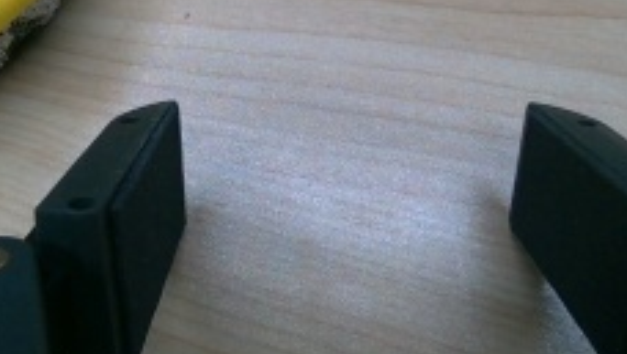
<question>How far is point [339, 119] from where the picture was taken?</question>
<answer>~12 cm</answer>
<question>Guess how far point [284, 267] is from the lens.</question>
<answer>~11 cm</answer>
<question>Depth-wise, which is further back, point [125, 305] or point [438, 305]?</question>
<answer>point [438, 305]</answer>
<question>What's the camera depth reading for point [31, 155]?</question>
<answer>~12 cm</answer>
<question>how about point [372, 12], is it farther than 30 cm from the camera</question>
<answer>no</answer>
